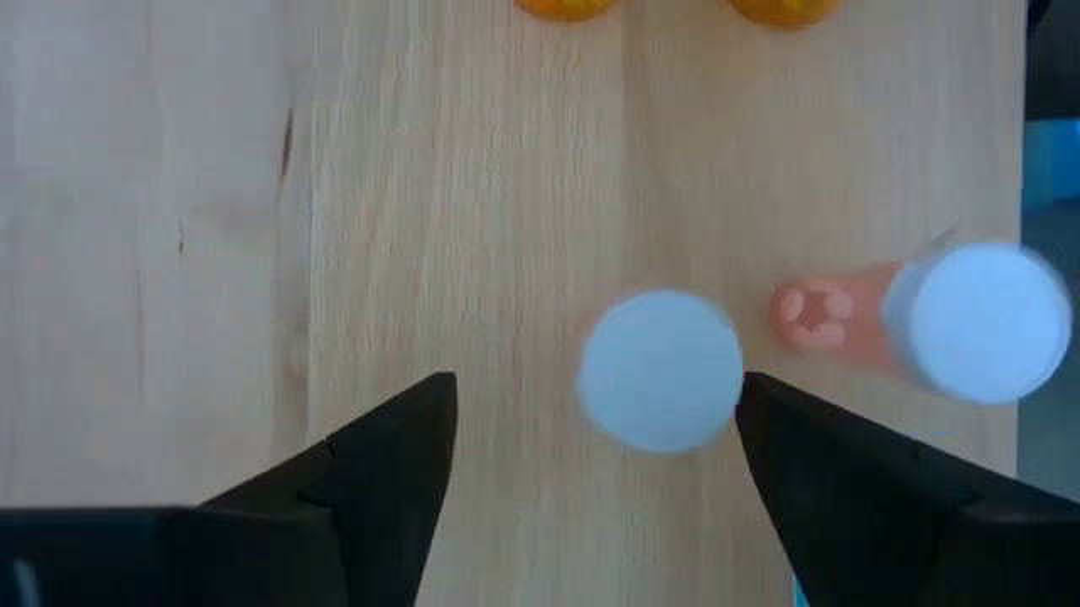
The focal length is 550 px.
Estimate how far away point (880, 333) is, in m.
0.098
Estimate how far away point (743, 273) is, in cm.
15.0
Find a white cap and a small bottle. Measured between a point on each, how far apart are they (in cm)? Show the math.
White cap: pixel (662, 354), depth ≈ 8.7 cm
Small bottle: pixel (950, 319), depth ≈ 8.8 cm
Gap in the image plane ≈ 4.8 cm
Depth gap = 8.8 - 8.7 = 0.1 cm
Distance = sqrt(gap in the image plane^2 + depth gap^2) = sqrt(4.8^2 + 0.1^2) = 4.8 cm
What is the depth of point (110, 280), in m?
0.196
